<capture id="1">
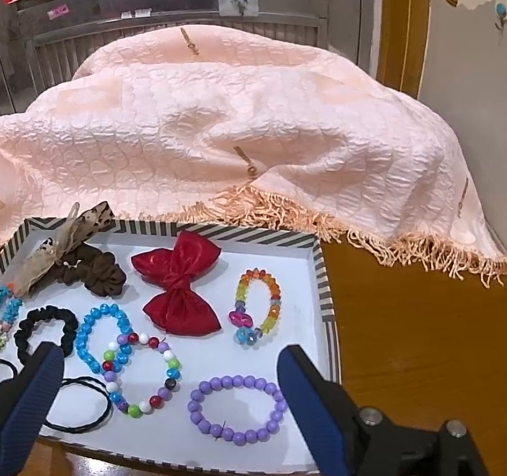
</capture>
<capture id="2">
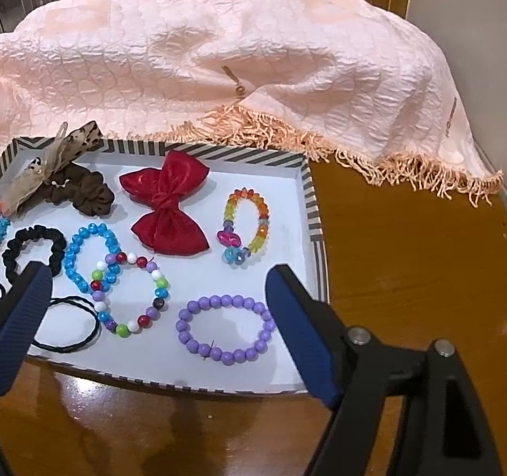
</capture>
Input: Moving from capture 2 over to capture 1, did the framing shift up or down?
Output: Up.
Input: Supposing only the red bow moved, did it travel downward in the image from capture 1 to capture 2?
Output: No.
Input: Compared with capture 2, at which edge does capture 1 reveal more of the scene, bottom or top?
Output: Top.
